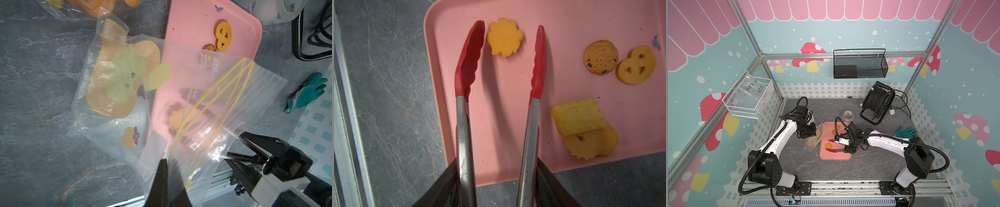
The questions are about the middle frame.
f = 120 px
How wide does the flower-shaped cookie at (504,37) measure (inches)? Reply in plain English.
The estimated width of the flower-shaped cookie at (504,37) is 1.6 inches.
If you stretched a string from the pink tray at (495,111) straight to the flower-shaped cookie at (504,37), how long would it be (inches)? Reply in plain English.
Measured in 3D, the distance from the pink tray at (495,111) to the flower-shaped cookie at (504,37) is 3.4 inches.
